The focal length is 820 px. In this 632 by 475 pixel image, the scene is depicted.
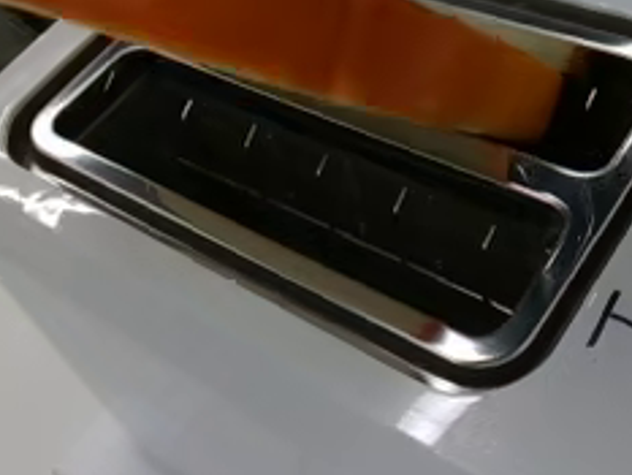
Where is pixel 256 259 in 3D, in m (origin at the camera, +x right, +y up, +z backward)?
(-0.014, -0.005, -0.187)

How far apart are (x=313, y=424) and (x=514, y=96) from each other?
0.090 metres

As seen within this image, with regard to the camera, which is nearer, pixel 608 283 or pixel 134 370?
pixel 608 283

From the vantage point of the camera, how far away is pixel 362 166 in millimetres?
214

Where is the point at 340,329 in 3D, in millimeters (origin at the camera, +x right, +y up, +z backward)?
(5, -19, -171)

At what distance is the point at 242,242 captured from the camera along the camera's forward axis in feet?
0.626

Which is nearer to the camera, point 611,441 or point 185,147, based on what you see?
point 611,441

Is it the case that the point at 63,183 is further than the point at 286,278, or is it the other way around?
the point at 63,183

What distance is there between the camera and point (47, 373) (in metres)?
0.422

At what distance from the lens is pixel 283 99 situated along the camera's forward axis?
0.219 meters

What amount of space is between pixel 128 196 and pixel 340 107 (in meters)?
0.058

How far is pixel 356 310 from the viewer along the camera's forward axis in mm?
173

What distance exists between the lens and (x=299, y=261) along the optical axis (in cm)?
18.4

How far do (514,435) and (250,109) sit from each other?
0.121 meters

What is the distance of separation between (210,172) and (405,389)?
0.123 metres

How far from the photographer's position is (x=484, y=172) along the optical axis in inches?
7.50

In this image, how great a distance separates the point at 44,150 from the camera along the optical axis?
22.4cm

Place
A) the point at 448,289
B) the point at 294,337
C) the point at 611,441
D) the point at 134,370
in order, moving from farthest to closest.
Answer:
the point at 134,370
the point at 448,289
the point at 294,337
the point at 611,441

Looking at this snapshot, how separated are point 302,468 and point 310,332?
49 mm

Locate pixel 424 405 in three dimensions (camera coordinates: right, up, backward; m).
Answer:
(0.021, -0.032, -0.157)

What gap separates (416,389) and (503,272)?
5.4 centimetres

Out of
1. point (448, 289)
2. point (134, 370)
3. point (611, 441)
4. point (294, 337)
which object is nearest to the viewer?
point (611, 441)

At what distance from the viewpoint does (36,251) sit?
0.216 metres
